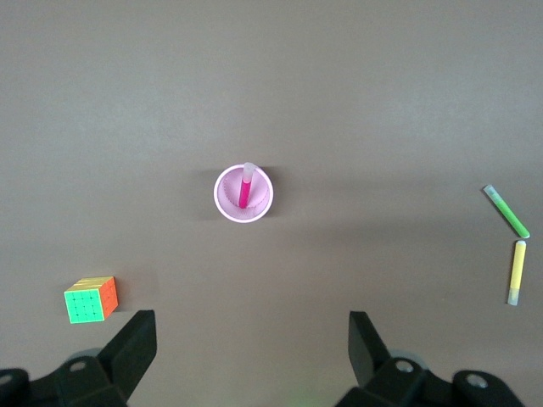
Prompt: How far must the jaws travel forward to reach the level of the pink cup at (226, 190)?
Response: Roughly 17 inches ahead of the tips.

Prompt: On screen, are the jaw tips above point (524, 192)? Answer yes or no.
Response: No.

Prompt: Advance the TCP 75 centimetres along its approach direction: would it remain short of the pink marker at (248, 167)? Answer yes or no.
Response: no

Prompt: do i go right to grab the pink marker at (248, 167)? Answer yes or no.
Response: no

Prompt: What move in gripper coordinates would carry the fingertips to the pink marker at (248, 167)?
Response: Move the gripper 1 inch to the left, 4 inches up and 13 inches forward.

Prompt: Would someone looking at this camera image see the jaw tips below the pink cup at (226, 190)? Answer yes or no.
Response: Yes.

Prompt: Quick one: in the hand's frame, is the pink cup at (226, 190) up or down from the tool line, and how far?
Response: The gripper's vertical error to the pink cup at (226, 190), expressed in its own frame, is 2 inches up.

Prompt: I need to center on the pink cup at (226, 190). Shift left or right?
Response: That's left.

